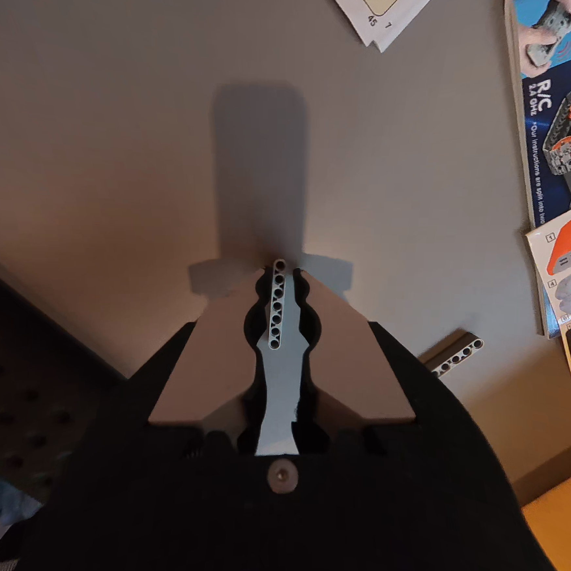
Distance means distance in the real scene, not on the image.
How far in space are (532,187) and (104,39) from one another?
0.232 meters

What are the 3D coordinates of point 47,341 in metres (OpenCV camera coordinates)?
(-0.138, 0.033, 0.152)

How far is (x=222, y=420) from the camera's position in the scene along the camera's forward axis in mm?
65

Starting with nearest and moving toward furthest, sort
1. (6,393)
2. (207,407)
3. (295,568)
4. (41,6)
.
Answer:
(295,568) → (207,407) → (41,6) → (6,393)

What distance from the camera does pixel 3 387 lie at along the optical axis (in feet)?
0.479

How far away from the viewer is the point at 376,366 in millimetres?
77

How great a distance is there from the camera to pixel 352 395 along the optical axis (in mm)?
69

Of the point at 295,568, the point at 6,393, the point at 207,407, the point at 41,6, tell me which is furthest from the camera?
the point at 6,393

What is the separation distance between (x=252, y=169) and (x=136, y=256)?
83 mm

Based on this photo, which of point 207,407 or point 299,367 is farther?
point 299,367

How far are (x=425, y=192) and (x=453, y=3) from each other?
0.085 meters

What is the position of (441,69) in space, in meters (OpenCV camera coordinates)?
(0.078, -0.108, 0.135)

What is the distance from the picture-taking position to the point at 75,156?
0.463 ft

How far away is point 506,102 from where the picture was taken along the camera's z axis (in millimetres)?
139

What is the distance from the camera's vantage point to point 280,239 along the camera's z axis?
15.3cm

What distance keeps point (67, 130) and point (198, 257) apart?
0.089m

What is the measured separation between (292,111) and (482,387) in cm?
21.1

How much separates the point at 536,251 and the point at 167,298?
220 mm

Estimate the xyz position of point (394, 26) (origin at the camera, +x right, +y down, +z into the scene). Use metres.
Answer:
(0.052, -0.123, 0.130)

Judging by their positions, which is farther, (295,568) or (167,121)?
(167,121)

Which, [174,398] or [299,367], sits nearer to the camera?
[174,398]

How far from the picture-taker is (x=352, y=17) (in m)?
0.129

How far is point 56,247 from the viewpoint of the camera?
151 millimetres
